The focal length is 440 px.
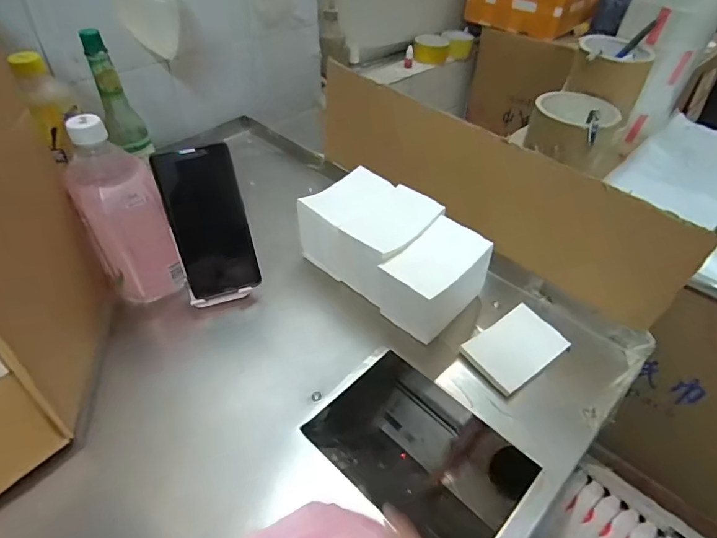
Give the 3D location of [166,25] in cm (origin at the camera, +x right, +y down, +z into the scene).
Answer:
(-24.6, -31.3, 57.1)

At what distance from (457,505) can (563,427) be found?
0.172 meters

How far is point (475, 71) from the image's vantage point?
122.1 centimetres

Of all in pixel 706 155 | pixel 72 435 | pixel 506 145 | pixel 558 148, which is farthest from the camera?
pixel 706 155

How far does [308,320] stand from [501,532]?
0.281m

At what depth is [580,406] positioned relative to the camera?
0.425 metres

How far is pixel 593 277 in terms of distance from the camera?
457 millimetres

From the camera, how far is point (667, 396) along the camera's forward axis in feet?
1.892

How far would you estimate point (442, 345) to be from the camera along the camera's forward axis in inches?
18.47

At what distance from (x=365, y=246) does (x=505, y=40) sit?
95.2 cm

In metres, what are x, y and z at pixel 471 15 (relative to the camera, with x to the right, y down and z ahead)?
(0.295, -0.657, 1.154)

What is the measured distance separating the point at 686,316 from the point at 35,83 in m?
0.773

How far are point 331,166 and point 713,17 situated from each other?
0.530m

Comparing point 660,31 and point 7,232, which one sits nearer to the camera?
point 7,232

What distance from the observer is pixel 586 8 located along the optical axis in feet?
3.633

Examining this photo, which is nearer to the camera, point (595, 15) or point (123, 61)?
point (123, 61)

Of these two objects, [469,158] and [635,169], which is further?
[635,169]

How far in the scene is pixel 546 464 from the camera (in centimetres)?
38.7

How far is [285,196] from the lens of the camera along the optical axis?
2.189 ft

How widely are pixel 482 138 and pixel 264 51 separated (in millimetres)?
475

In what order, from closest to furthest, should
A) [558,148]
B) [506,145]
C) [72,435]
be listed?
[72,435], [506,145], [558,148]

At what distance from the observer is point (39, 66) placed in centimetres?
48.2

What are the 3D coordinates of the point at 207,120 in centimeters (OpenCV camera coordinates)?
(-25.4, -25.0, 75.0)
